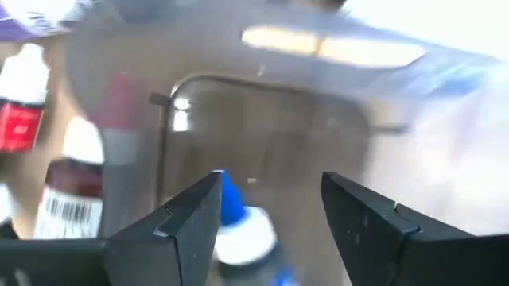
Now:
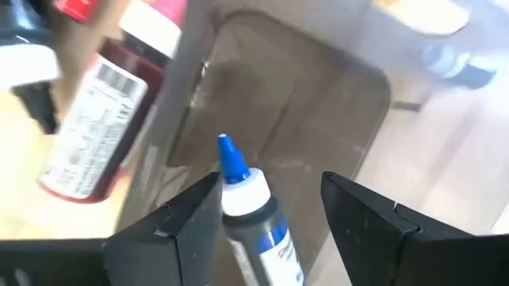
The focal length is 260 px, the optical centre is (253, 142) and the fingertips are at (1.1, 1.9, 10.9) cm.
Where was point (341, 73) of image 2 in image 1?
[314, 110]
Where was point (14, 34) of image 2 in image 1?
out of view
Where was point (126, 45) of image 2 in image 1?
[69, 167]
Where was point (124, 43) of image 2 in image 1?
[67, 165]
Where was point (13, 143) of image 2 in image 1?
out of view
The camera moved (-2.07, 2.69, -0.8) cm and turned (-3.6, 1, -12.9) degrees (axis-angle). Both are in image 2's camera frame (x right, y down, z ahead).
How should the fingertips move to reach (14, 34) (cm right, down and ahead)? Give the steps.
Match in image 1: out of view, so can't triangulate
Depth ≈ 11.1 cm
Right of the camera = (x - centre x) * depth / focal length = (14 - 253) * 11.1 / 260 = -10.2 cm
Down from the camera = (y - centre y) * depth / focal length = (34 - 142) * 11.1 / 260 = -4.6 cm
Offset = (right, down, depth) - fingertips = (-10.2, -4.6, 11.1) - (1.1, 1.9, 10.9) = (-11.3, -6.5, 0.2) cm
If I closed now, would that point be between the fingertips? no
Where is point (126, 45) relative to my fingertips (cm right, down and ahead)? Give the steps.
Match in image 1: (69, 167)
Lens distortion: small
Corrected for the turn = (69, 167) rotated by (3.6, -1, 12.9) degrees = (63, 108)
Shift in x = 63 - 126 = -63 px
Pixels from centre = 63 - 253 = -190 px
Depth = (focal length * move right - pixels from centre * move ahead) / shift = (260 * (-2.07) - (-190) * (-0.8)) / (-63) = (-538.2 - 152) / (-63) = -690.2 / (-63) = 11.0 cm
Right of the camera = (x - centre x) * depth / focal length = (126 - 253) * 11.0 / 260 = -5.4 cm
Down from the camera = (y - centre y) * depth / focal length = (45 - 142) * 11.0 / 260 = -4.1 cm
Offset = (right, down, depth) - fingertips = (-5.4, -4.1, 11.0) - (1.1, 1.9, 10.9) = (-6.5, -6.0, 0.1) cm
If I closed now, would that point be between the fingertips? no
